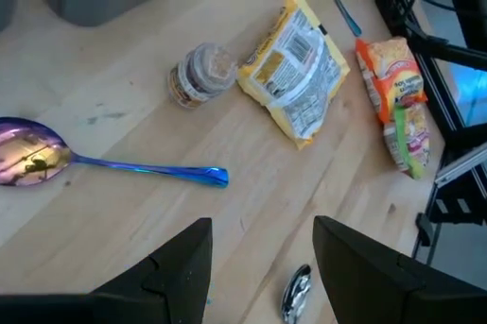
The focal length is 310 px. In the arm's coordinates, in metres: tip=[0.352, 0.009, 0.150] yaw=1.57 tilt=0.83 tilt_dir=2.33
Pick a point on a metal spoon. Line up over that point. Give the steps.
Metal spoon: pixel (300, 283)
Going straight down, the gripper lands at: (119, 229)
Error right in the picture ≈ 0.172 m
Error up in the picture ≈ -0.054 m
Picture right, in the arm's axes = (cos(yaw), sin(yaw)) = (cos(1.57), sin(1.57)) = (0.001, 1.000)
Picture up, in the arm's axes = (-sin(yaw), cos(yaw)) = (-1.000, 0.001)
Move = error right * picture right + error up * picture up = 0.172 * (0.001, 1.000) + (-0.054) * (-1.000, 0.001) = (0.054, 0.172) m
Goal = tip + move = (0.352, 0.009) + (0.054, 0.172) = (0.406, 0.181) m
Length of the move = sqrt(0.054^2 + 0.172^2) = 0.180 m
Lined up already (within 0.02 m)? 0.180 >= 0.02, so no
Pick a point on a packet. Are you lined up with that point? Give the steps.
Packet: pixel (296, 69)
Going straight down, the gripper lands at: (119, 229)
Error right in the picture ≈ 0.150 m
Error up in the picture ≈ 0.158 m
Picture right, in the arm's axes = (cos(yaw), sin(yaw)) = (cos(1.57), sin(1.57)) = (0.001, 1.000)
Picture up, in the arm's axes = (-sin(yaw), cos(yaw)) = (-1.000, 0.001)
Move = error right * picture right + error up * picture up = 0.150 * (0.001, 1.000) + 0.158 * (-1.000, 0.001) = (-0.158, 0.150) m
Goal = tip + move = (0.352, 0.009) + (-0.158, 0.150) = (0.194, 0.159) m
Length of the move = sqrt((-0.158)^2 + 0.150^2) = 0.218 m
Lined up (within 0.02 m)? 0.218 >= 0.02, so no
